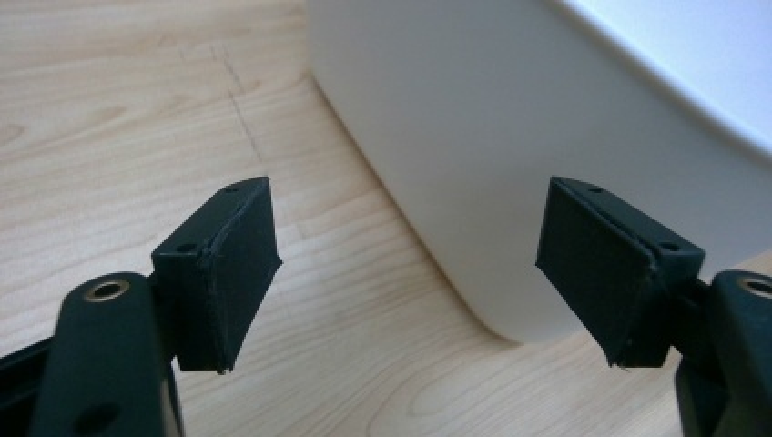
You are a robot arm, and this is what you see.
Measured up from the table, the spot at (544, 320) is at 0.036 metres.
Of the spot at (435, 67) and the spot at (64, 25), the spot at (64, 25) is lower.
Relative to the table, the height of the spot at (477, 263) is 0.034 metres.
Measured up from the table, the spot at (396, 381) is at 0.000 metres.
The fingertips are 0.106 metres off the table.
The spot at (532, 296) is 0.046 metres above the table.
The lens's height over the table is 0.193 metres.
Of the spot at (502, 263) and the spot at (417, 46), the spot at (502, 263) is lower.
